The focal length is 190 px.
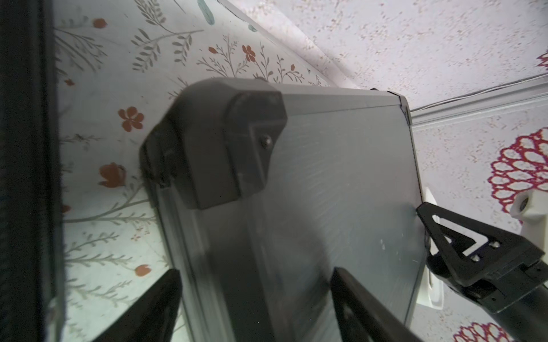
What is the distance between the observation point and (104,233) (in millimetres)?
117

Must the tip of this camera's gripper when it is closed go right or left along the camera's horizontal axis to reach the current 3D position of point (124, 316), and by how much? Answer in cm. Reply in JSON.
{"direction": "left", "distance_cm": 4.6}

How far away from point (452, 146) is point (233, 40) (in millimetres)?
584

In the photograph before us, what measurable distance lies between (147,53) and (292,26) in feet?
0.653

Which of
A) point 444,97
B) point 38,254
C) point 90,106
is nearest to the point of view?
point 38,254

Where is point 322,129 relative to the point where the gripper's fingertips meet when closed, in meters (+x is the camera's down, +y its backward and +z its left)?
(-0.071, -0.008, -0.033)

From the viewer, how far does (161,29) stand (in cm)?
15.1

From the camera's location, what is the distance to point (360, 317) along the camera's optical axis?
0.232ft

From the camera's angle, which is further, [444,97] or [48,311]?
[444,97]

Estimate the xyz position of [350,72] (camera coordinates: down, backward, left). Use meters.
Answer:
(-0.169, -0.354, -0.166)

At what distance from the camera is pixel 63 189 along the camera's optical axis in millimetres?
107

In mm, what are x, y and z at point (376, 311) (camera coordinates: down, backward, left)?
(45, -65, -39)

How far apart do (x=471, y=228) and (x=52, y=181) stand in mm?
366

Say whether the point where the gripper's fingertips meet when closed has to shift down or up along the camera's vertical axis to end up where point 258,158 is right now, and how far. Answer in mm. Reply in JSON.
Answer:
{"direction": "up", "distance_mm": 54}

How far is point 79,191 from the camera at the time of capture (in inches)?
4.38

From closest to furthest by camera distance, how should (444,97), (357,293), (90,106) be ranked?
(357,293) < (90,106) < (444,97)

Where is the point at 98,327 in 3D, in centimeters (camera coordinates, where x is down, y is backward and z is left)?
(8.6, -11.1, 9.4)

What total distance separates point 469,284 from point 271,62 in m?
0.307

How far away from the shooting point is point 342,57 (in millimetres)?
320

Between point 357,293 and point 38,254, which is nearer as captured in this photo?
point 357,293

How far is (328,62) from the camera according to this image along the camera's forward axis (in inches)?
12.75

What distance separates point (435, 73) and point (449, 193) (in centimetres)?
28.8

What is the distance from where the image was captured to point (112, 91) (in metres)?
0.126

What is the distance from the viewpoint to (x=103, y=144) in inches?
4.74

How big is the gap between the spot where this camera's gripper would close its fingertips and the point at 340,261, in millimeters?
40

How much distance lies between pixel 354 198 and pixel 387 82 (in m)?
0.386

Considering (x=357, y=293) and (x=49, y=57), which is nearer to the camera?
(x=357, y=293)
